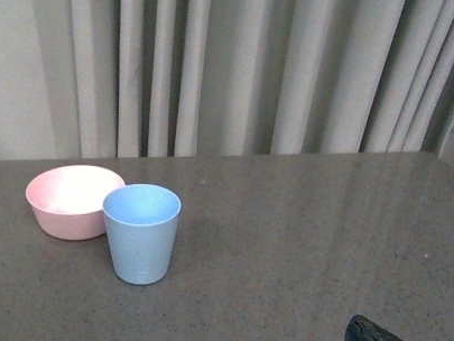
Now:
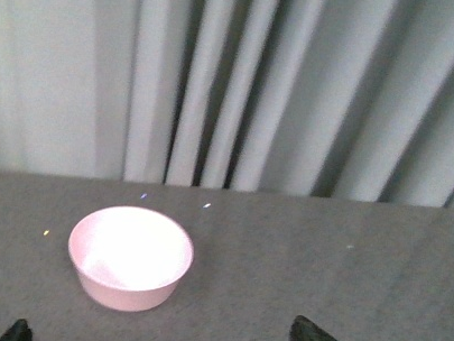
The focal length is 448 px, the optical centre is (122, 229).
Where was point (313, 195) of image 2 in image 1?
[245, 154]
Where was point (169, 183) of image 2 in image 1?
[121, 156]
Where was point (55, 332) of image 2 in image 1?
[18, 258]
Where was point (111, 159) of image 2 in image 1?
[69, 141]
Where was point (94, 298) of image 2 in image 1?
[47, 231]
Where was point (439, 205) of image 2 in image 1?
[356, 151]
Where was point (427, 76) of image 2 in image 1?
[312, 37]
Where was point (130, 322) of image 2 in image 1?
[80, 247]
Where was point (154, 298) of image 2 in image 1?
[96, 225]
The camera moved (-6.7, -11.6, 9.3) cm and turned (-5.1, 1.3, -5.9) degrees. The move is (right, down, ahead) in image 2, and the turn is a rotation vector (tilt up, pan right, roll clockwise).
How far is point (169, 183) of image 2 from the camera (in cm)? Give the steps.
Same point in image 1: (121, 156)
Lens distortion: small
With the camera's turn undone = (121, 156) rotated by (5.1, -1.3, 5.9) degrees = (120, 114)
Parallax in y = 114 - 183 = -69 px
Pixels from centre = 114 - 229 = -115 px
Depth = (focal length * move down - pixels from centre * move ahead) / parallax = (448 * (-11.6) - (-115) * 9.3) / (-69) = (-5196.8 - (-1069.5)) / (-69) = -4127.3 / (-69) = 59.8 cm
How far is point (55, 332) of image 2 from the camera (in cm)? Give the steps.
Same point in image 1: (18, 258)
Lens distortion: small
With the camera's turn undone = (18, 258) rotated by (5.1, -1.3, 5.9) degrees = (7, 207)
Parallax in y = 207 - 332 = -125 px
Pixels from centre = 207 - 229 = -22 px
Depth = (focal length * move down - pixels from centre * move ahead) / parallax = (448 * (-11.6) - (-22) * 9.3) / (-125) = (-5196.8 - (-204.6)) / (-125) = -4992.2 / (-125) = 39.9 cm
